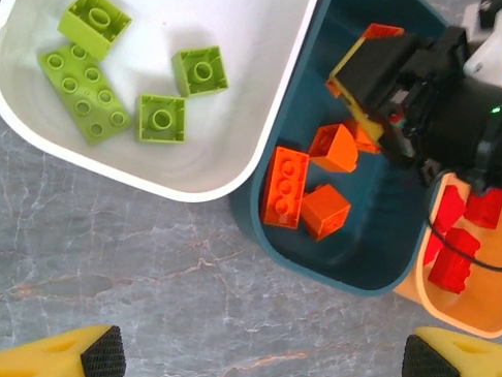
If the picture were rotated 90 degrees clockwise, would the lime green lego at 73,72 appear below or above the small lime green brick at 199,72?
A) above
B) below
A)

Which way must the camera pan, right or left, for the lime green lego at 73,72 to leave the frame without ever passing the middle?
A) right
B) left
A)

